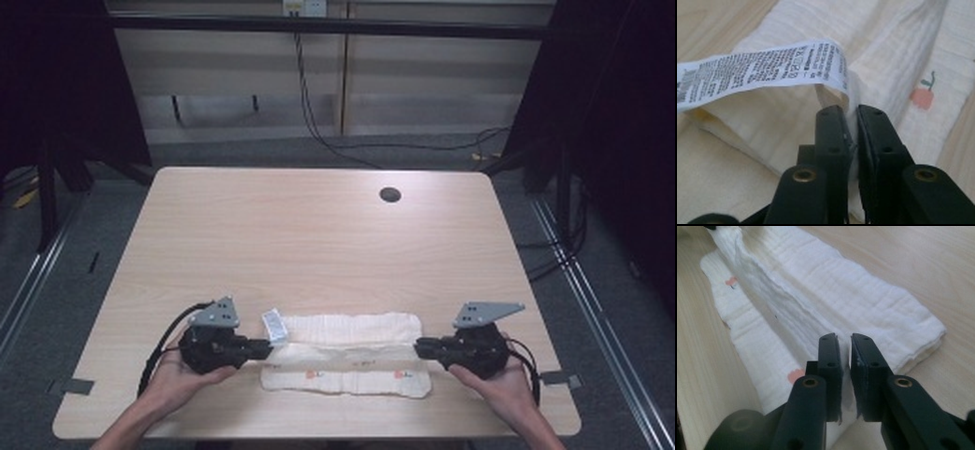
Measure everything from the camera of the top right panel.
Q: which one closer to camera, the spot at column 707, row 211 or the label at column 760, row 75?
A: The label at column 760, row 75
Q: What's the depth to the spot at column 848, row 112? Round it. Don't use digits.
A: Four inches
Q: What's the depth to the spot at column 786, row 81? Round it. Don't use digits.
A: Four inches
Q: What's the camera's distance to the spot at column 833, row 67? Round it. Don't use digits.
A: Four inches
